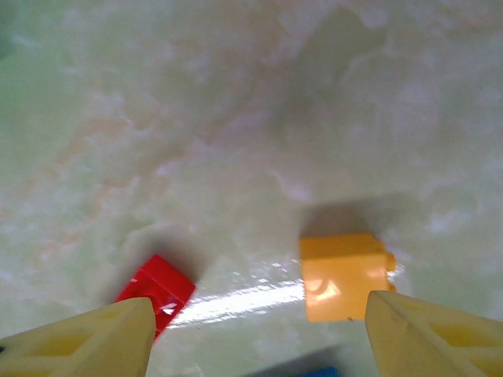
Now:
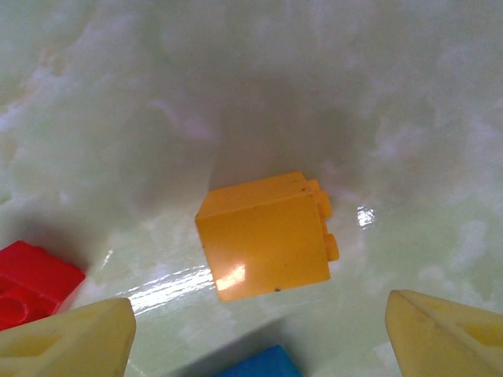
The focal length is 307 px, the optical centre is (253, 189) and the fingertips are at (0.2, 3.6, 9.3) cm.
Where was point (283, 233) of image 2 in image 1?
[361, 279]
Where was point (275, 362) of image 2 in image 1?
out of view
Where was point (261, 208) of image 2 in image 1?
[348, 259]
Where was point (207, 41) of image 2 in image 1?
[317, 135]
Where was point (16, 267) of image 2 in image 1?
[157, 273]
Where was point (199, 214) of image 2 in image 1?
[302, 257]
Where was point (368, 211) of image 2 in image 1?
[419, 269]
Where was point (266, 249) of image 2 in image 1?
[348, 288]
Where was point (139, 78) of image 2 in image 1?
[264, 154]
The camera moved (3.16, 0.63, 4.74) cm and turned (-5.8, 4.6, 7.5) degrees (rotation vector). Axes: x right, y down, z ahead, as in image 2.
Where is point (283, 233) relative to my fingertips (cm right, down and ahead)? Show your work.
In image 1: (361, 279)
Lens distortion: small
With the camera's turn undone = (361, 279) rotated by (5.8, -4.6, -7.5) degrees = (340, 232)
Shift in x = 340 − 283 = 57 px
Pixels from centre = 340 − 253 = 87 px
Depth = (focal length × move right − pixels from centre × move ahead) / shift = (307 × 3.16 − 87 × 4.74) / 57 = (970.12 − 412.38) / 57 = 557.74 / 57 = 9.8 cm
Right of the camera = (x − centre x) × depth / focal length = (283 − 253) × 9.8 / 307 = 1.0 cm
Down from the camera = (y − centre y) × depth / focal length = (233 − 189) × 9.8 / 307 = 1.4 cm
From the fingertips = (right, down, depth) − fingertips = (1.0, 1.4, 9.8) − (0.2, 3.6, 9.3) = (0.8, -2.2, 0.5) cm
Between the fingers? maybe
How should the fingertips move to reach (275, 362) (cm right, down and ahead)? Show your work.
In image 1: out of view, so can't triangulate
Depth ≈ 13.3 cm
Right of the camera = (x − centre x) × depth / focal length = (275 − 253) × 13.3 / 307 = 1.0 cm
Down from the camera = (y − centre y) × depth / focal length = (362 − 189) × 13.3 / 307 = 7.5 cm
From the fingertips = (right, down, depth) − fingertips = (1.0, 7.5, 13.3) − (0.2, 3.6, 9.3) = (0.8, 3.9, 4.0) cm
Between the fingers? no
